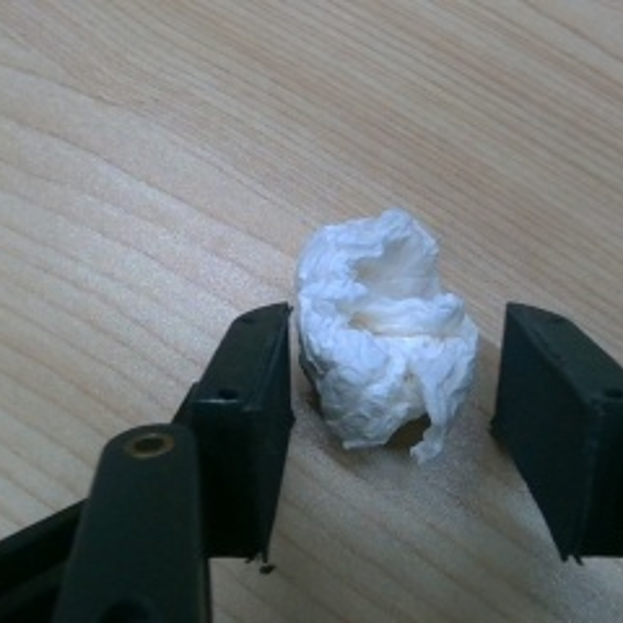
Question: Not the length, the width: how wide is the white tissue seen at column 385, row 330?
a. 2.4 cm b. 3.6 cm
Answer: a.

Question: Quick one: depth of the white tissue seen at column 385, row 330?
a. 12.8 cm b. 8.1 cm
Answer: b.

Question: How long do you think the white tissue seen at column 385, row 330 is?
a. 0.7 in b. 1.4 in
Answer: b.

